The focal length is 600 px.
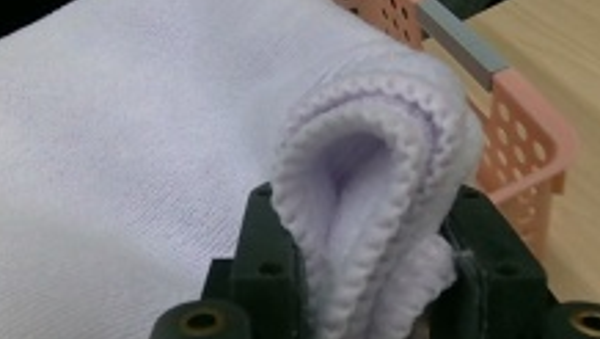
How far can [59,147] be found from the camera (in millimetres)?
159

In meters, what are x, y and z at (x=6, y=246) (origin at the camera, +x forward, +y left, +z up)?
(0.128, 0.063, -0.017)

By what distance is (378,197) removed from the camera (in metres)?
0.086

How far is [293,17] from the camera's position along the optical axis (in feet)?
0.526

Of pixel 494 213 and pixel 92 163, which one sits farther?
pixel 92 163

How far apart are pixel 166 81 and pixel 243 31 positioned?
0.026 metres

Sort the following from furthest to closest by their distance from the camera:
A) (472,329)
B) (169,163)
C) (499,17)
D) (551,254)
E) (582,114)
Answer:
1. (499,17)
2. (582,114)
3. (551,254)
4. (169,163)
5. (472,329)

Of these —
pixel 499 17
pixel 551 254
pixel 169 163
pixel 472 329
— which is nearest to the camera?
pixel 472 329

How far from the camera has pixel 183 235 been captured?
0.144 metres

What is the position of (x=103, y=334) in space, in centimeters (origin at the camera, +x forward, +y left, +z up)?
(12.2, 4.0, -3.4)

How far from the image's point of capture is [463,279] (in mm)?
82

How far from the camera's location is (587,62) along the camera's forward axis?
38.1 centimetres

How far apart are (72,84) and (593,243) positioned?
10.09 inches

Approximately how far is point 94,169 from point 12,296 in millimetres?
46

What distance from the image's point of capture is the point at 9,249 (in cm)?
12.7

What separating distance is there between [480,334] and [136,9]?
0.142 meters

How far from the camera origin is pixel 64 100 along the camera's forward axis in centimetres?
16.6

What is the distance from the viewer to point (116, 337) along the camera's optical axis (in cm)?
12.3

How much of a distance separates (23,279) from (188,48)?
0.258 feet

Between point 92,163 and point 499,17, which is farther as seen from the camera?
point 499,17

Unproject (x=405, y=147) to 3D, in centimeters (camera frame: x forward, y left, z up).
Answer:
(8.3, -1.5, 0.3)

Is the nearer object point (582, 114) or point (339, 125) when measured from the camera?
point (339, 125)

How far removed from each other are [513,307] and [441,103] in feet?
0.097
